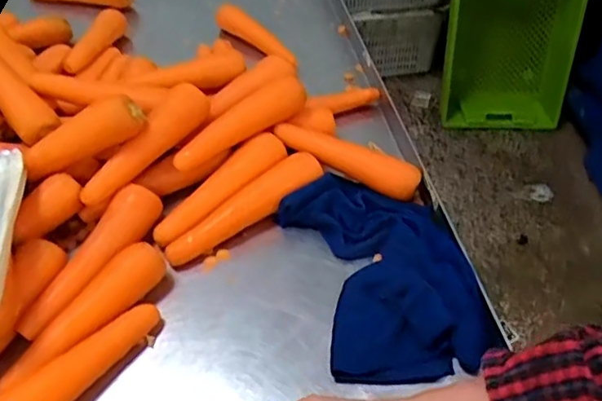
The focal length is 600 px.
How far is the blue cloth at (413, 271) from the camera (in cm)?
65.0
